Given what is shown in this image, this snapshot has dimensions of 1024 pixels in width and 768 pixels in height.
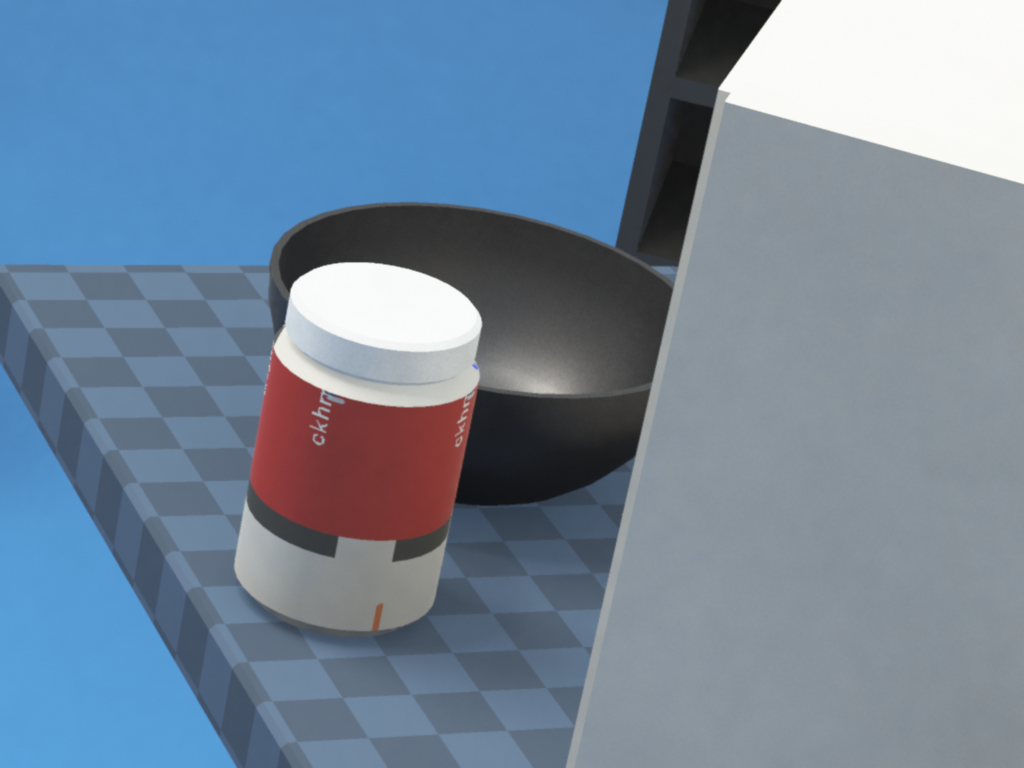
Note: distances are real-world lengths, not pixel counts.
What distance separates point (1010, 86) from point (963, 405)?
0.301ft

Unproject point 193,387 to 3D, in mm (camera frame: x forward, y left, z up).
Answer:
(1349, 115, -1)

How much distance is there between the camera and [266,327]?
140.6 centimetres

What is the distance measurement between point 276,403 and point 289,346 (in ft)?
0.061

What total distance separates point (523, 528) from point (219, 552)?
0.116 m

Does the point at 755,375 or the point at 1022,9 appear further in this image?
the point at 1022,9

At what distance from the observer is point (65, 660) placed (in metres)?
2.555

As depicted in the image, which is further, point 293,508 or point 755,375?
point 293,508

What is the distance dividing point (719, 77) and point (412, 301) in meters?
1.742

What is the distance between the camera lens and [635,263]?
1.360 metres

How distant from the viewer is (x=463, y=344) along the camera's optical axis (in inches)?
46.13

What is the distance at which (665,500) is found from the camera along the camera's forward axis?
95.6 cm

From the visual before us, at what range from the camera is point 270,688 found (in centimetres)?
116.9

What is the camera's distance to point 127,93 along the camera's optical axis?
3501 mm

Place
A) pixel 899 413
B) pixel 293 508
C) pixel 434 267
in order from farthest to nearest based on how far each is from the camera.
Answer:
pixel 434 267 → pixel 293 508 → pixel 899 413

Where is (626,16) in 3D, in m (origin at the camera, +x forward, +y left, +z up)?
(3.957, -0.121, 0.389)

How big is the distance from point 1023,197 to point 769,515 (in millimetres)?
109

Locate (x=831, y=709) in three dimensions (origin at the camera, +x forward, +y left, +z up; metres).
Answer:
(0.966, -0.082, -0.084)

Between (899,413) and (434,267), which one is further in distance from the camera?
(434,267)

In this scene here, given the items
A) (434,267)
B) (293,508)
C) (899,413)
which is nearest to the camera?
(899,413)

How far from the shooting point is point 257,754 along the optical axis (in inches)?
45.66

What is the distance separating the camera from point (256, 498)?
1199mm

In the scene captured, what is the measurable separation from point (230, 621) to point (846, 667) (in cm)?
29.9
